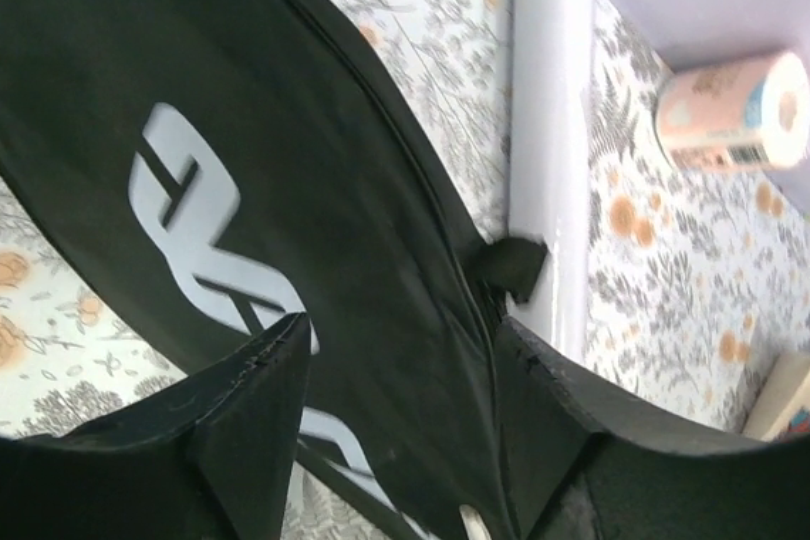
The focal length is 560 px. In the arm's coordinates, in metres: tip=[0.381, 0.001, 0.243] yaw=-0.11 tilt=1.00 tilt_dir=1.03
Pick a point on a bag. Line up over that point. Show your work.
Bag: pixel (122, 104)
Where the gripper would land: (201, 286)
Gap right in the picture ≈ -0.054 m
Gap up in the picture ≈ 0.085 m
Picture right, in the arm's axes = (cos(yaw), sin(yaw)) = (cos(-0.11), sin(-0.11)) = (0.994, -0.110)
Picture up, in the arm's axes = (-sin(yaw), cos(yaw)) = (0.110, 0.994)
Move = gap right × picture right + gap up × picture up = -0.054 × (0.994, -0.110) + 0.085 × (0.110, 0.994) = (-0.044, 0.090) m
New position = tip + move = (0.381, 0.001) + (-0.044, 0.090) = (0.337, 0.091) m
Distance to move = √((-0.044)² + 0.090²) = 0.100 m
Lined up to begin with (within 0.02 m)? 0.100 ≥ 0.02, so no
